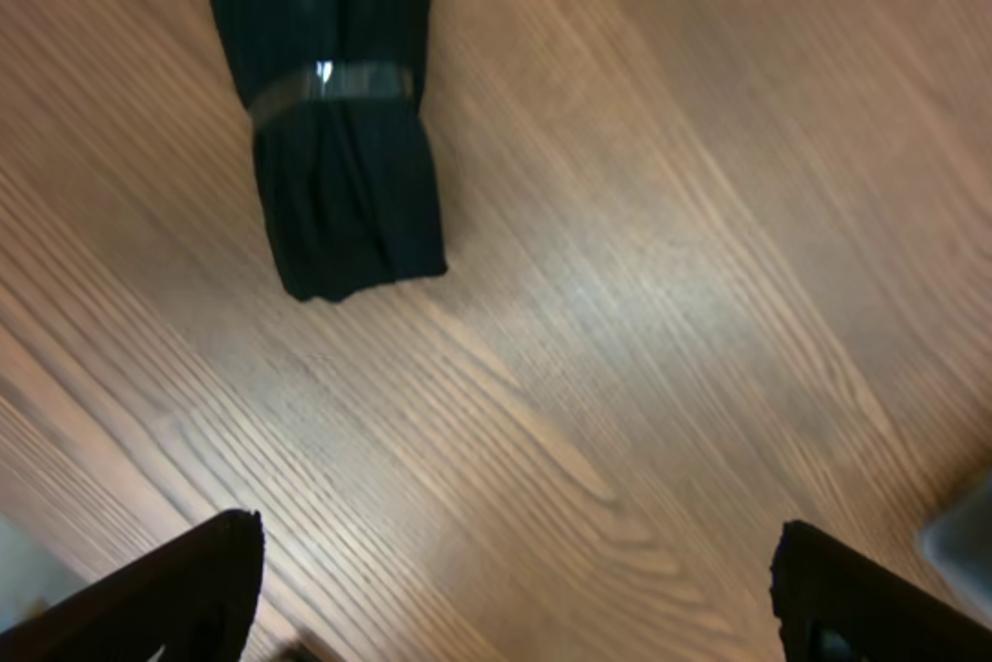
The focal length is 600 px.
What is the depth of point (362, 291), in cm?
32.4
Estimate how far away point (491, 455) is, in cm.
35.0
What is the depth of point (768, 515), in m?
0.376
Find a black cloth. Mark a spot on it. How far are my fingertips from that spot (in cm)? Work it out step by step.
Where the fingertips would meet: pixel (510, 545), depth ≈ 9.5 cm
Black cloth: pixel (342, 149), depth ≈ 26.4 cm
Ahead = object depth − fingertip depth = 26.4 − 9.5 = 16.9 cm
Right of the fingertips ≈ -7.6 cm
Down from the fingertips ≈ -11.5 cm
Total distance = √(ahead² + right² + down²) = √(16.9² + (-7.6)² + (-11.5)²) = 21.8 cm
